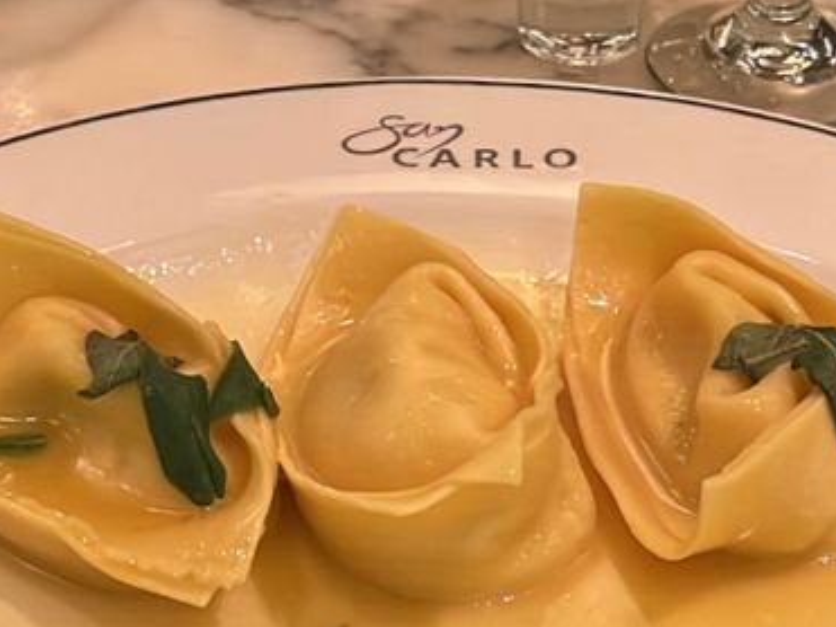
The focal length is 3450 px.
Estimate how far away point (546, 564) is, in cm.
67.8
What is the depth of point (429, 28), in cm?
89.0
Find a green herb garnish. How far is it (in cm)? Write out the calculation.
Location: (179, 407)
Endpoints: (89, 334), (228, 474)
Apparent size = sqrt((228 - 89)^2 + (474 - 334)^2) = 197 px
True size: about 3.9 cm
Depth = focal length * true size / apparent size = 3450 * 3.9 / 197 = 68.3 cm
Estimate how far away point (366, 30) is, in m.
0.89
